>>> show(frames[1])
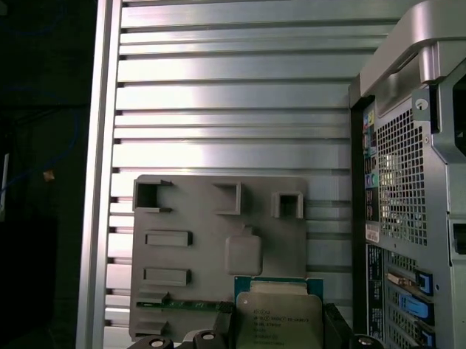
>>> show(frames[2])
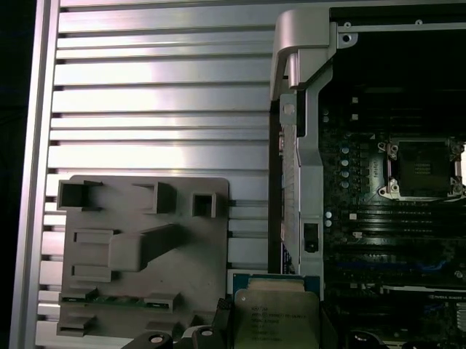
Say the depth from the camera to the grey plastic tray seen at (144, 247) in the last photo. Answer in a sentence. Along the camera's viewing axis, the grey plastic tray seen at (144, 247) in the last photo is 0.244 m out.
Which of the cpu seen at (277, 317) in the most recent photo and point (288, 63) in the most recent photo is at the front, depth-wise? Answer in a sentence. Of the cpu seen at (277, 317) in the most recent photo and point (288, 63) in the most recent photo, the lower depth value goes to the cpu seen at (277, 317) in the most recent photo.
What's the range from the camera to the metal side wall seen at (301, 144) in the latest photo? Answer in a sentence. The metal side wall seen at (301, 144) in the latest photo appears at a camera distance of 0.217 m.
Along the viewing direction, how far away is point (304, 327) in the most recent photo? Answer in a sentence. Seen from the camera, point (304, 327) in the most recent photo lies at a depth of 0.129 m.
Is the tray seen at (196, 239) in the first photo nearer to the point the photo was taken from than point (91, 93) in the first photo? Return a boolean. true
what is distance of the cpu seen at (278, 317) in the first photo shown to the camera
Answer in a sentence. By my estimate, the cpu seen at (278, 317) in the first photo shown is 0.120 m from the camera.
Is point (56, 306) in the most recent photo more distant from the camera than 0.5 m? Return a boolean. false
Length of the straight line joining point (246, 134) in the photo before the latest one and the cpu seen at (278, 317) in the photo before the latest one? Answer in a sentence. The distance of point (246, 134) in the photo before the latest one from the cpu seen at (278, 317) in the photo before the latest one is about 0.284 m.
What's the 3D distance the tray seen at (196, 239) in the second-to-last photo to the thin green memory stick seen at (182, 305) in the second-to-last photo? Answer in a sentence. The distance of the tray seen at (196, 239) in the second-to-last photo from the thin green memory stick seen at (182, 305) in the second-to-last photo is about 0.078 m.
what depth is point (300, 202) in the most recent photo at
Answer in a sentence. The camera is separated from point (300, 202) in the most recent photo by 0.199 m.
